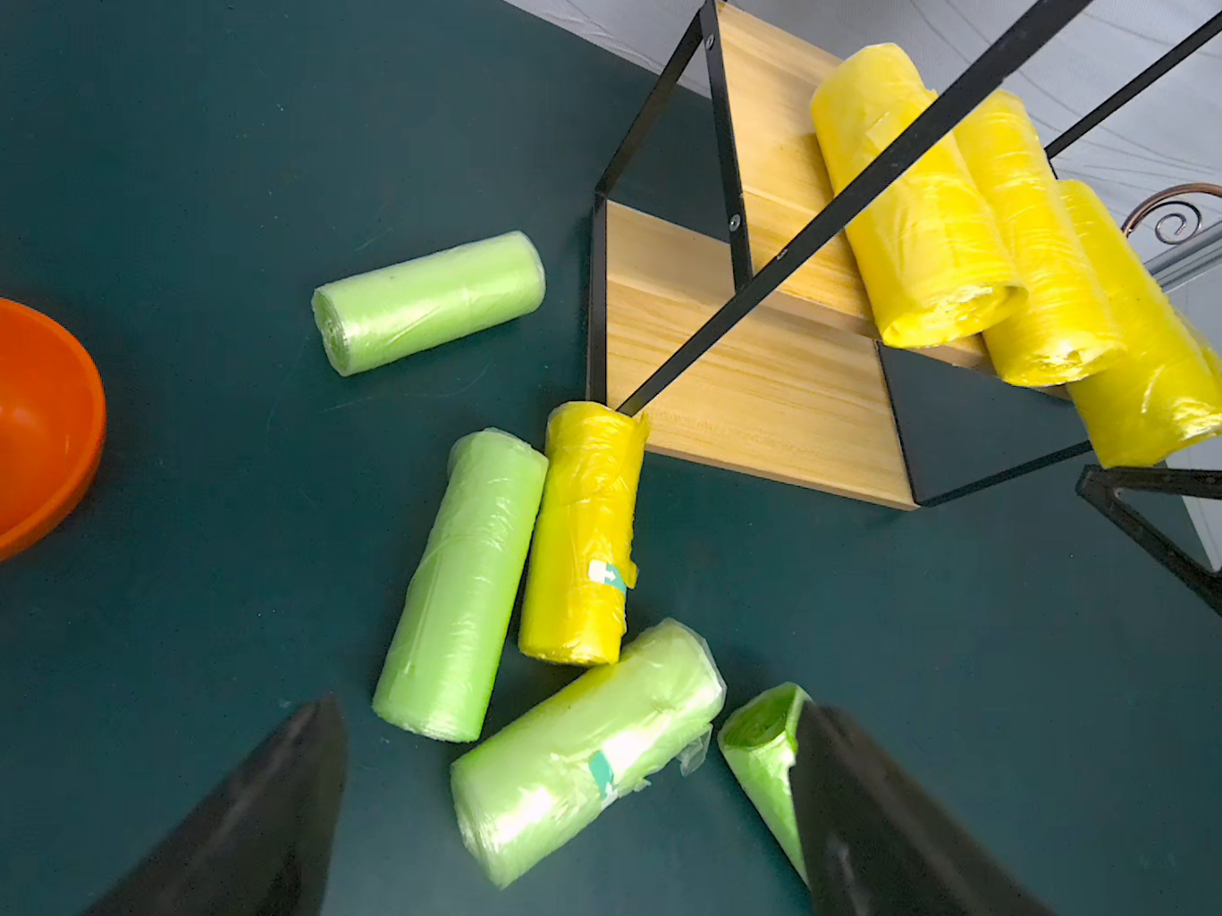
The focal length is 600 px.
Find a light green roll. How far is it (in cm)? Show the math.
Position in the image: (542, 777)
Endpoints: (464, 840), (715, 667)
Apparent size = √((715 − 464)² + (840 − 667)²) = 305 px
Physical size ≈ 14.0 cm
Distance = focal length × physical size ÷ apparent size = 600 × 14.0 ÷ 305 = 27.5 cm
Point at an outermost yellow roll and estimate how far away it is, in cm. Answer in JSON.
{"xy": [595, 442], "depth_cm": 34.4}
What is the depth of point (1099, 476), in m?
0.300
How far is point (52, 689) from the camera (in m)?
0.251
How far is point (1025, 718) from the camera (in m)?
0.440
